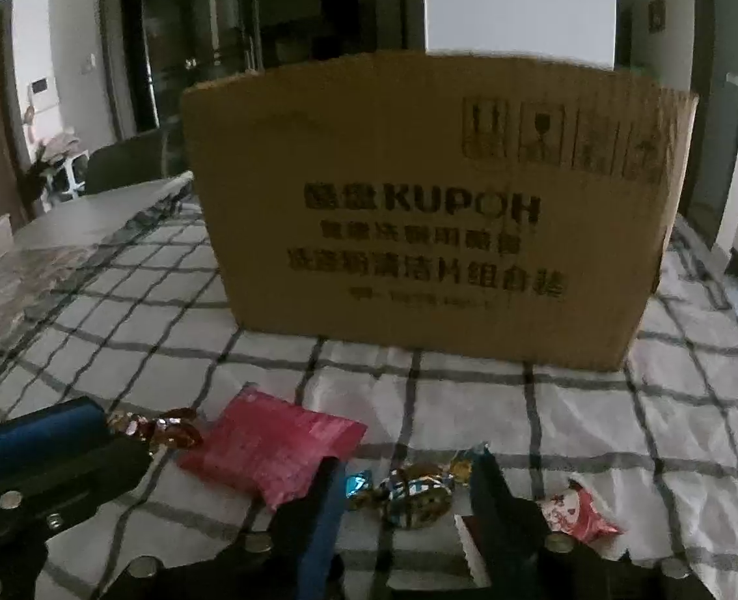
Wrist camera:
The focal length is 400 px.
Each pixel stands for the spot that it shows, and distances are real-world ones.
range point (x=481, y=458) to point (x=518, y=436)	7 centimetres
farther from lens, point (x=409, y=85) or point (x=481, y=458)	point (x=409, y=85)
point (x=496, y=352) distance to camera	20 centimetres
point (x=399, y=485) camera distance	13 centimetres
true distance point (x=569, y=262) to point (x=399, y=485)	12 centimetres
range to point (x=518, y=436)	16 centimetres
